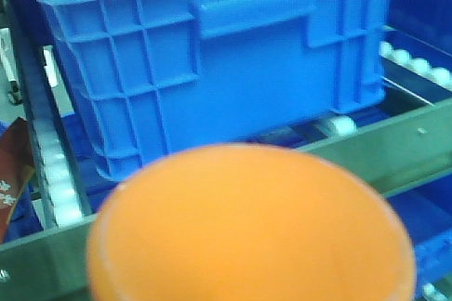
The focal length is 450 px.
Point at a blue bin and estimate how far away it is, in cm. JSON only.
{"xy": [211, 75], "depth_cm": 40.9}
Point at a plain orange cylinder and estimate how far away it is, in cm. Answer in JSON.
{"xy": [252, 289], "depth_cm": 6.9}
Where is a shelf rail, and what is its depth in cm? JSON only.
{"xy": [16, 269], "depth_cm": 35.7}
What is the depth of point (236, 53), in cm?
41.8
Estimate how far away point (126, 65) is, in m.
0.38
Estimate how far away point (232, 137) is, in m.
0.45
